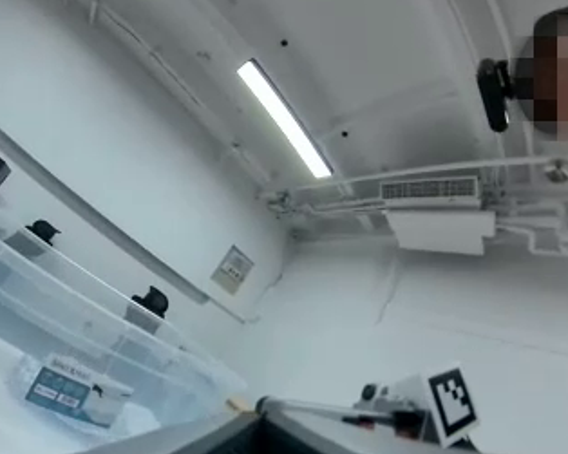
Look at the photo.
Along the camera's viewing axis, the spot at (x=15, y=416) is 0.23 metres out.
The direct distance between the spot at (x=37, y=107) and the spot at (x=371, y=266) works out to 4.04 metres.
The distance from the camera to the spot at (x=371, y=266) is 3.14 metres.
